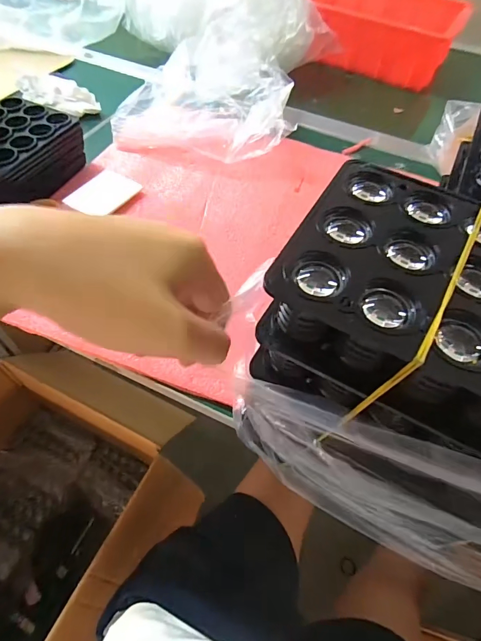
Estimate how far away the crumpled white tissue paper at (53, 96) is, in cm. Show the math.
Edges: (17, 81), (101, 109)
Physical size ≈ 12.0 cm
Size in pixels = √((101 - 17)² + (109 - 81)²) = 89 px
Focal length ≈ 370 px
Distance from the camera = focal length × physical size / size in pixels = 370 × 12.0 / 89 = 49.9 cm
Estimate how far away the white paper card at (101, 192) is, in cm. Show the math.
Edges: (61, 201), (142, 186)
Physical size ≈ 9.1 cm
Size in pixels = √((142 - 61)² + (201 - 186)²) = 82 px
Distance from the camera = focal length × physical size / size in pixels = 370 × 9.1 / 82 = 41.1 cm
